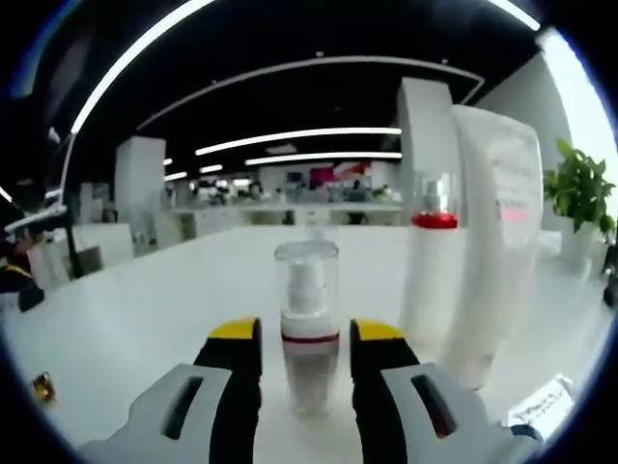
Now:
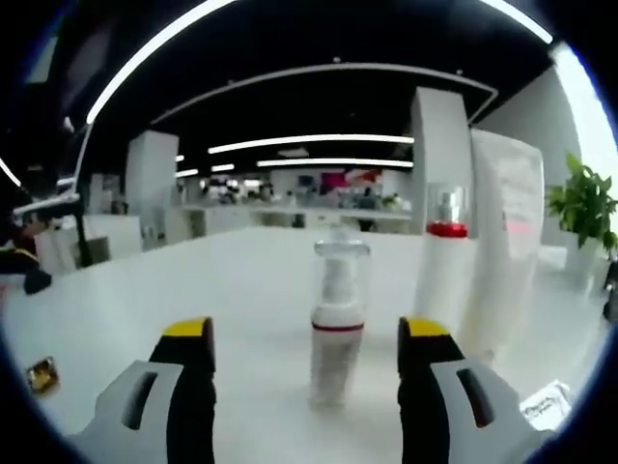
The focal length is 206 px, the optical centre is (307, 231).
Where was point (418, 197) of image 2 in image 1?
[407, 188]
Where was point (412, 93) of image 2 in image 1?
[398, 84]
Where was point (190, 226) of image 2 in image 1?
[181, 229]
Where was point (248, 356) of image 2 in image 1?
hidden
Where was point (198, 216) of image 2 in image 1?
[188, 218]
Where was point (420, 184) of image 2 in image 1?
[409, 174]
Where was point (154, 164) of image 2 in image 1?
[141, 170]
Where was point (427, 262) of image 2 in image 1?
[414, 257]
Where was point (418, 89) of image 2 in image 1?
[403, 80]
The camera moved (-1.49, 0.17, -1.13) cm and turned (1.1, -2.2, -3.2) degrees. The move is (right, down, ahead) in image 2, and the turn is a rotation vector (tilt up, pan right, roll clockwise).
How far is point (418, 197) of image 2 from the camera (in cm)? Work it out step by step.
In image 1: (407, 188)
Lens distortion: too large to triangulate
Estimated depth ≈ 245.5 cm
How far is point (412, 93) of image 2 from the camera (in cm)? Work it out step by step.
In image 1: (398, 84)
Lens distortion: too large to triangulate
Estimated depth ≈ 224.6 cm
